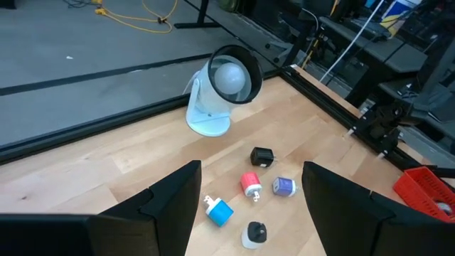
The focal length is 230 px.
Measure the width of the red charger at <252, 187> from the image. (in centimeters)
3.4 centimeters

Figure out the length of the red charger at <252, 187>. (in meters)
0.054 meters

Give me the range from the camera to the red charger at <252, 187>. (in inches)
16.6 inches

